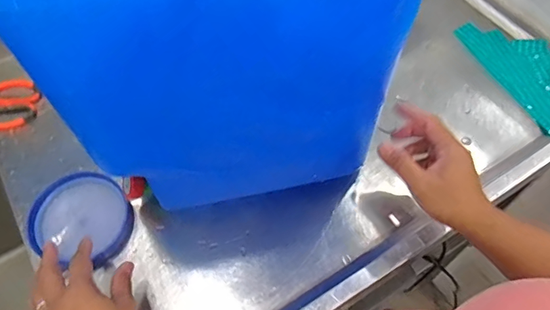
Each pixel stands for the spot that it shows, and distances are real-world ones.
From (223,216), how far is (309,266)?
0.407ft

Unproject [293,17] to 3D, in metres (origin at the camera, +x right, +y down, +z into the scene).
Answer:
(0.013, -0.097, 0.315)

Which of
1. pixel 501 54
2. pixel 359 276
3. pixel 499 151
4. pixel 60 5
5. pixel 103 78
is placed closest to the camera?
pixel 60 5

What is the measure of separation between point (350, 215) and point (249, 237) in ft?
0.423

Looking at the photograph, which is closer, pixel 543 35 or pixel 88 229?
pixel 88 229

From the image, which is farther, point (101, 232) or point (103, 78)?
point (101, 232)

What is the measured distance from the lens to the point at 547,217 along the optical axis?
794mm

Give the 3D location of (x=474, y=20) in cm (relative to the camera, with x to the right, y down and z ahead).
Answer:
(33.1, -22.3, 74.9)

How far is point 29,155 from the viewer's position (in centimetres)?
61.0

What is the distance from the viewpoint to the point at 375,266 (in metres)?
0.516

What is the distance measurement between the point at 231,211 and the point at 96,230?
0.558 feet

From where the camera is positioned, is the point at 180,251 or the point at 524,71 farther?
the point at 524,71

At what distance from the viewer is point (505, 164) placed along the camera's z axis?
2.023ft

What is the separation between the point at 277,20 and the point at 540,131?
476 mm

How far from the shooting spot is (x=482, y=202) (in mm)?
450

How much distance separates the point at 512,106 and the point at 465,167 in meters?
0.244

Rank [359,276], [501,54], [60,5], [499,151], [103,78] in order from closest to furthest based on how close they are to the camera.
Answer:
[60,5] → [103,78] → [359,276] → [499,151] → [501,54]

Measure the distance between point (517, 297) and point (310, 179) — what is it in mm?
309

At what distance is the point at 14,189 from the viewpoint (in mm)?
590

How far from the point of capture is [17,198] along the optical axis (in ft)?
1.927

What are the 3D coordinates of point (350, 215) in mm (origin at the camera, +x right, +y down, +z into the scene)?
(95, 76, 563)

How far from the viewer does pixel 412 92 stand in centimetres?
66.3

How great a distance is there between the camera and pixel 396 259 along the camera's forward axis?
0.523 meters
